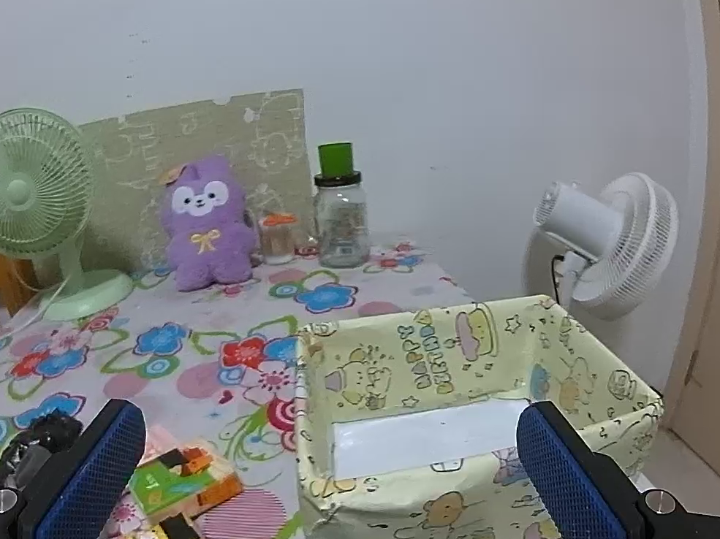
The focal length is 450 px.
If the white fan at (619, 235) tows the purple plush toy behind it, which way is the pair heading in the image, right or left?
Right.
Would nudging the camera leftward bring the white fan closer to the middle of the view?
No.
